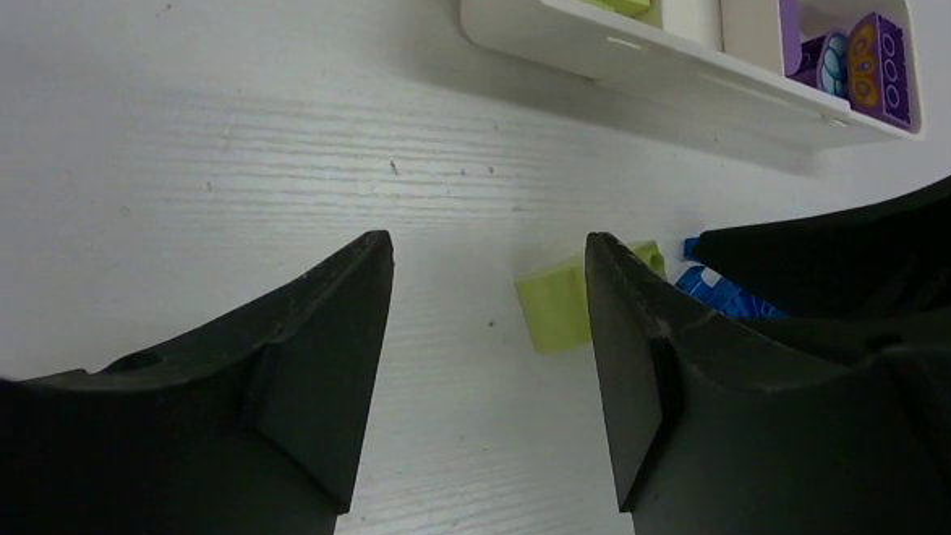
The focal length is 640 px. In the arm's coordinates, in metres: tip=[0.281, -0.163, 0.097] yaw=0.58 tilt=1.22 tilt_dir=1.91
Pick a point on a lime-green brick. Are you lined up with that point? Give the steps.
Lime-green brick: at (553, 295)
Going straight down, the gripper lands at: (362, 278)
Error right in the picture: about 0.073 m
Error up in the picture: about -0.005 m
Picture right, in the arm's axes = (cos(yaw), sin(yaw)) = (cos(0.58), sin(0.58)) = (0.836, 0.548)
Picture up, in the arm's axes = (-sin(yaw), cos(yaw)) = (-0.548, 0.836)
Move = error right * picture right + error up * picture up = 0.073 * (0.836, 0.548) + (-0.005) * (-0.548, 0.836) = (0.064, 0.036) m
New position = tip + move = (0.281, -0.163) + (0.064, 0.036) = (0.345, -0.127) m
Length of the move = sqrt(0.064^2 + 0.036^2) = 0.073 m
Lined up (within 0.02 m)? 0.073 >= 0.02, so no
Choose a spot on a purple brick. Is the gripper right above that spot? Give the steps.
Purple brick: at (880, 93)
Going straight down, the gripper lands at: (362, 278)
Error right in the picture: about 0.268 m
Error up in the picture: about 0.108 m
Picture right, in the arm's axes = (cos(yaw), sin(yaw)) = (cos(0.58), sin(0.58)) = (0.836, 0.548)
Picture up, in the arm's axes = (-sin(yaw), cos(yaw)) = (-0.548, 0.836)
Move = error right * picture right + error up * picture up = 0.268 * (0.836, 0.548) + 0.108 * (-0.548, 0.836) = (0.165, 0.237) m
New position = tip + move = (0.281, -0.163) + (0.165, 0.237) = (0.446, 0.074) m
Length of the move = sqrt(0.165^2 + 0.237^2) = 0.289 m
Lined up (within 0.02 m)? 0.289 >= 0.02, so no
